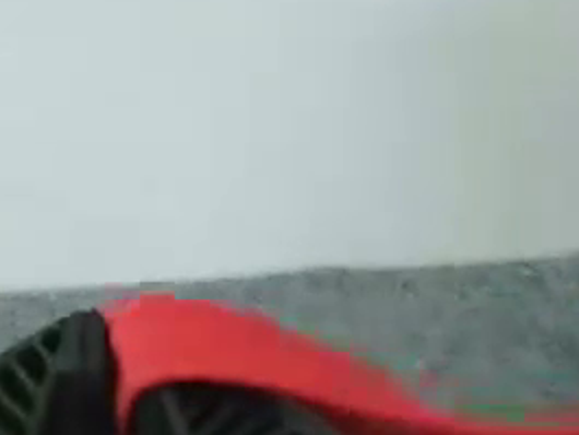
How far off is the point at (291,320) from the point at (221,374) (millimeters)?
=> Approximately 328 millimeters.
At what distance from the camera does the point at (274,200) appear (millimeters)?
=> It's 433 millimeters away.
Which of the two, the point at (291,320) or the point at (507,68), is further from the camera?
=> It's the point at (291,320).
